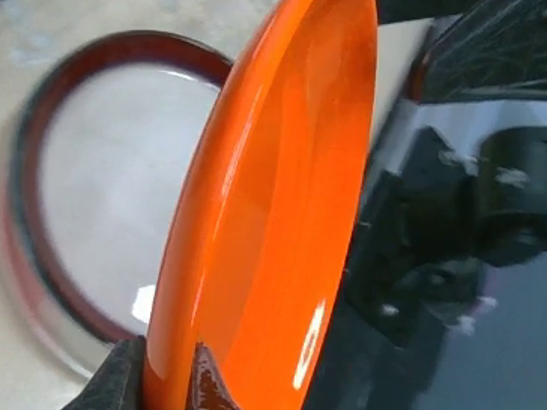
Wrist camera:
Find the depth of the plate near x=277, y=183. Somewhere near 19.6 centimeters.
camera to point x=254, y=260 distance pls Depth: 19.2 centimeters.
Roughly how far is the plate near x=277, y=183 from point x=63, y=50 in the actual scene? Roughly 25.6 centimeters in a straight line.
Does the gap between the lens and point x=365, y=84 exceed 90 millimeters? Yes.
